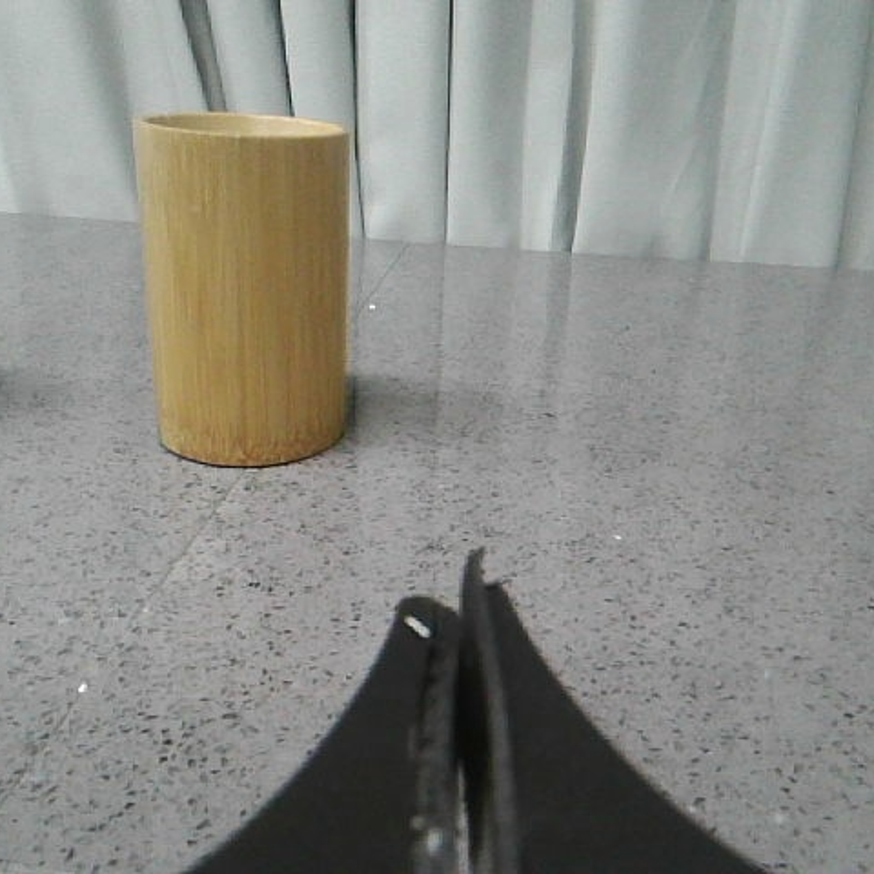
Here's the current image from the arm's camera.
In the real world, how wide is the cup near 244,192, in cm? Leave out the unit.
7.8
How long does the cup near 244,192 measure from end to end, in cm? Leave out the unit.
14.9
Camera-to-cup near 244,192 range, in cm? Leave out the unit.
32.3
